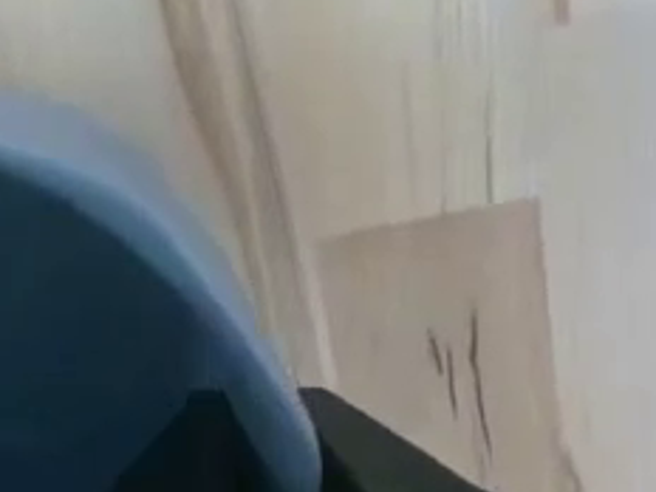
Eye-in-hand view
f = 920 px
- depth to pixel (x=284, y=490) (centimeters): 8.7
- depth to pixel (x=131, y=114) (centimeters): 16.7
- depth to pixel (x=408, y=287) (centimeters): 18.6
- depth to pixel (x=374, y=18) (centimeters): 17.1
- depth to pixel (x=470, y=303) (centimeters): 18.9
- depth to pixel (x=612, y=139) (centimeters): 18.6
